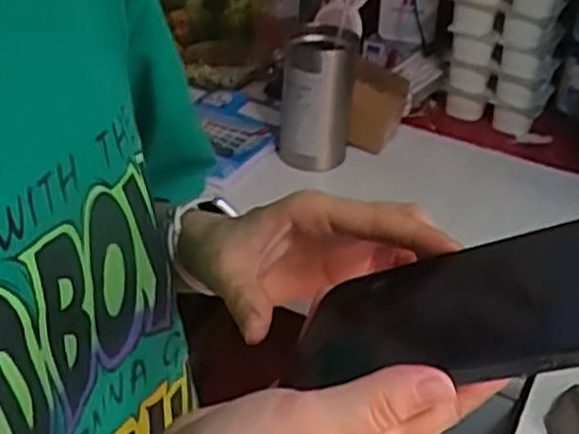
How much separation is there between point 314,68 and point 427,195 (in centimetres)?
23.9

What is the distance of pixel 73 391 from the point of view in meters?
0.37

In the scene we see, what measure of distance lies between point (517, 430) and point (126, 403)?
362 mm

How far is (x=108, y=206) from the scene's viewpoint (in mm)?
366

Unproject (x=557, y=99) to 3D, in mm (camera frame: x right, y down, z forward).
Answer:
(369, -162, 1057)

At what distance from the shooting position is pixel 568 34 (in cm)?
101.6

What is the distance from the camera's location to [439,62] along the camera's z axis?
1.06 metres

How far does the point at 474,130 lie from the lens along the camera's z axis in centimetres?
106.0

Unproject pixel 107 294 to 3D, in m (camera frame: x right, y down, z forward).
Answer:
(-0.087, 0.037, 0.374)

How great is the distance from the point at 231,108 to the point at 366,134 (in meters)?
0.18

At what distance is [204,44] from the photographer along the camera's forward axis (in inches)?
43.90

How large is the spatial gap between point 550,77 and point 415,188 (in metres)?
0.24

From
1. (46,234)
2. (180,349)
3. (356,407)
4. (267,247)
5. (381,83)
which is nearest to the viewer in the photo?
(356,407)

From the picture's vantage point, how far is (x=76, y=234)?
1.130 feet

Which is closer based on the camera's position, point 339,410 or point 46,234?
point 339,410

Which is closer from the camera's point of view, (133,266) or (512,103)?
(133,266)

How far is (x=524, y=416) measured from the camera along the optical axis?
65.0 centimetres

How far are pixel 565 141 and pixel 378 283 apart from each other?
794 millimetres

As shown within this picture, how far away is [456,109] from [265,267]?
0.76 metres

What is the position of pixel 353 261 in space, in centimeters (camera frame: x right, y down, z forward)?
(3.3, 2.3, 39.7)

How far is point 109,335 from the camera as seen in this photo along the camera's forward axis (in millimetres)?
388

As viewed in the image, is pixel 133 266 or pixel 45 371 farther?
pixel 133 266

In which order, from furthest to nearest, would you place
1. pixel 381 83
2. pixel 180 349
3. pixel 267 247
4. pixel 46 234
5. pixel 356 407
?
pixel 381 83 > pixel 180 349 > pixel 267 247 > pixel 46 234 > pixel 356 407
